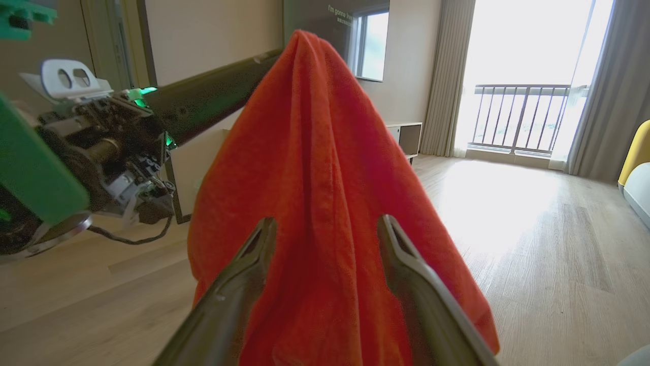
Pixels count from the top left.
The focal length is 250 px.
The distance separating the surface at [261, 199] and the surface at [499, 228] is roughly 1.65 meters.
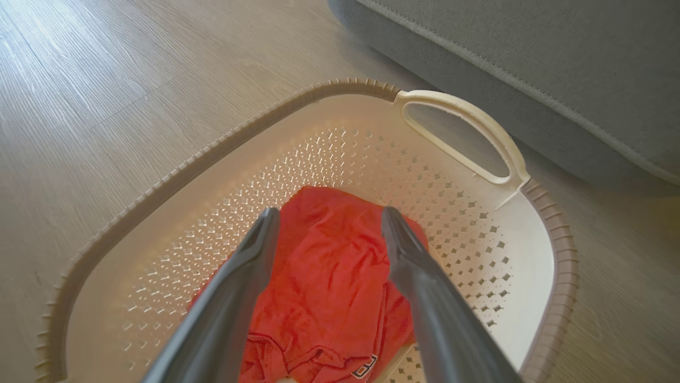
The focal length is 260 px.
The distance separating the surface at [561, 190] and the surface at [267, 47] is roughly 0.54 meters.
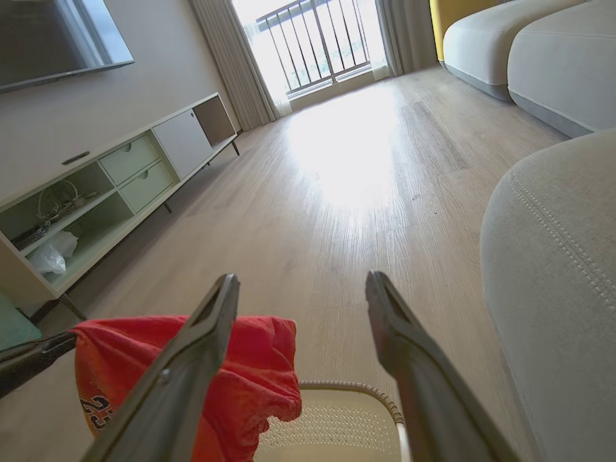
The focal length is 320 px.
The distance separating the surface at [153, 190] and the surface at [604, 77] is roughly 1.71 meters.
